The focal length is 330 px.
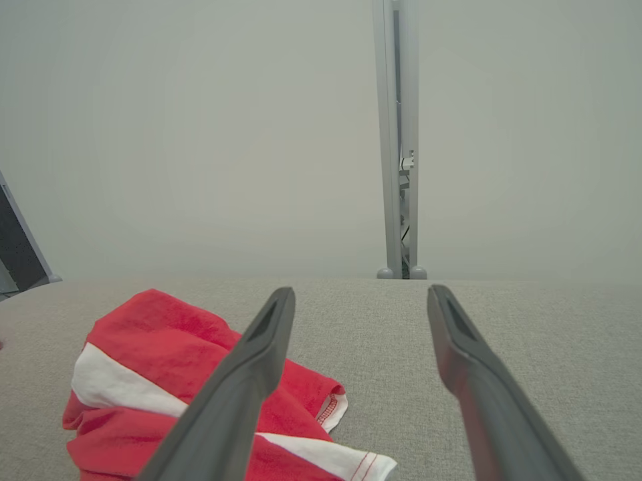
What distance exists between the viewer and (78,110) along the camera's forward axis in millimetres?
805

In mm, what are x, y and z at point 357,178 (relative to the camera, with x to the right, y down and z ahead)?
(78, -133, 706)

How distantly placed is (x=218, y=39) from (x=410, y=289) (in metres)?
0.606

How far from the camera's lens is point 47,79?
2.604ft

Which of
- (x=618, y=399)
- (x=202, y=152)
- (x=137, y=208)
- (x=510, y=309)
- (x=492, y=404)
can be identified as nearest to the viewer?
(x=492, y=404)

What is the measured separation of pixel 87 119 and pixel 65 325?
22.05 inches

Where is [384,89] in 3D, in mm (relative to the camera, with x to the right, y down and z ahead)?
(122, -286, 637)

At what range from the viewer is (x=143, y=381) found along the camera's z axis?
220 millimetres

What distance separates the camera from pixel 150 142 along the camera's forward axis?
2.600 feet

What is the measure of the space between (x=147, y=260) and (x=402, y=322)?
0.793m

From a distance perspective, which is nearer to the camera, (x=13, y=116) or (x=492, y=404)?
(x=492, y=404)

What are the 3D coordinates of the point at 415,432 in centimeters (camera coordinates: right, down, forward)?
(6.8, 13.9, 22.1)

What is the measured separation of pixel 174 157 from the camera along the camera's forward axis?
2.603 ft

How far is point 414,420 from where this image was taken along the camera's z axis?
0.755 ft

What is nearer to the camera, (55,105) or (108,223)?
(55,105)

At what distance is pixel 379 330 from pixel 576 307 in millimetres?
232

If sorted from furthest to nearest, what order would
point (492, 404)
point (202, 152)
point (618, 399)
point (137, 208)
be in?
point (137, 208) → point (202, 152) → point (618, 399) → point (492, 404)

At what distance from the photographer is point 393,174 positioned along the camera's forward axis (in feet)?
2.261

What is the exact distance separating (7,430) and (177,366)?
0.193 meters

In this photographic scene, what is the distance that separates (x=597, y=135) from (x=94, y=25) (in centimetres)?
100.3

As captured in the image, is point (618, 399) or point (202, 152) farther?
point (202, 152)

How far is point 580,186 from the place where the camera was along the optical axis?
0.591m

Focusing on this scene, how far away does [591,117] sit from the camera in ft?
1.804
